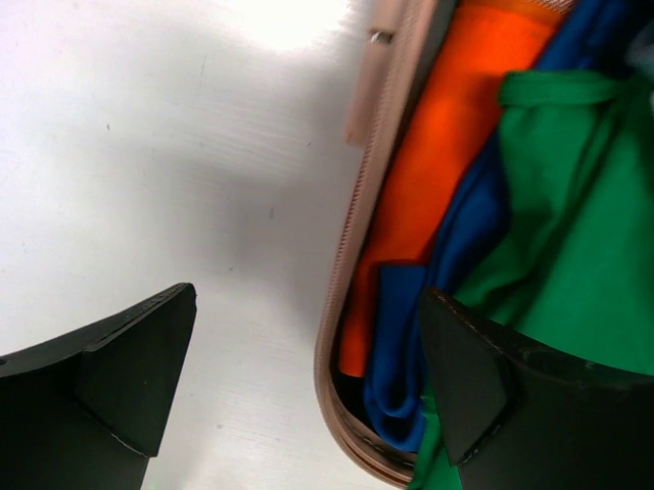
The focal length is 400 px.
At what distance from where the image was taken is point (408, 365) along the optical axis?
0.657ft

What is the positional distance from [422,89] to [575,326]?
0.122 meters

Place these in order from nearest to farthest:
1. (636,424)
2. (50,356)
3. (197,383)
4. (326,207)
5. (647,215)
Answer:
1. (636,424)
2. (50,356)
3. (647,215)
4. (326,207)
5. (197,383)

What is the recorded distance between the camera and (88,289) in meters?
0.294

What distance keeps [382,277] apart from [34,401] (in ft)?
0.516

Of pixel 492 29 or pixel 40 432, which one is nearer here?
pixel 40 432

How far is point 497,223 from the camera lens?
0.180m

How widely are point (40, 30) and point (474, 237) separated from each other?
0.256 m

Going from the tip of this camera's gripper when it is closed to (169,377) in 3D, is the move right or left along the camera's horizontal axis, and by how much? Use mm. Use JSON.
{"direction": "left", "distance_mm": 42}

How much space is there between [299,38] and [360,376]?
0.616ft

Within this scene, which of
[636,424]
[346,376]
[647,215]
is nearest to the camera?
[636,424]

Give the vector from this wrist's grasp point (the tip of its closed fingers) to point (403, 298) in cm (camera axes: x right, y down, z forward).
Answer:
(4.7, 0.8, 5.1)

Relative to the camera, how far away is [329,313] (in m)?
0.178

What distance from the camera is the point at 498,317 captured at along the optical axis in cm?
16.9

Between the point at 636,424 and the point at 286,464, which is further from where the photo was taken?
the point at 286,464

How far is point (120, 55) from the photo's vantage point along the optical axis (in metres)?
0.224

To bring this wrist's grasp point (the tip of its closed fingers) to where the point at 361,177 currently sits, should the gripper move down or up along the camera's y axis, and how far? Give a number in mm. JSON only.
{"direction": "up", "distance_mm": 44}

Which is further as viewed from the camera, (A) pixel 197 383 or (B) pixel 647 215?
(A) pixel 197 383

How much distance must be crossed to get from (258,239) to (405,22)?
0.176 m

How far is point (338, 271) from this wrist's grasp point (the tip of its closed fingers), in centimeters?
2.2

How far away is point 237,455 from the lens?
37.4 centimetres

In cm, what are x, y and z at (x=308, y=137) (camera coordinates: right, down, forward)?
(-0.7, -6.8, 24.3)

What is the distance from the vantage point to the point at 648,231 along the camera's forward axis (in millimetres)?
151

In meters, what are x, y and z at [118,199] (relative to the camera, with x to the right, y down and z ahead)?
(-0.132, -0.032, 0.262)

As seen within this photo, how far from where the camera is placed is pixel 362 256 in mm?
204

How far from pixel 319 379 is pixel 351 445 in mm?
45

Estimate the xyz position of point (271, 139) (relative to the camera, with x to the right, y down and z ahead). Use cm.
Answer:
(-2.9, -6.7, 24.4)
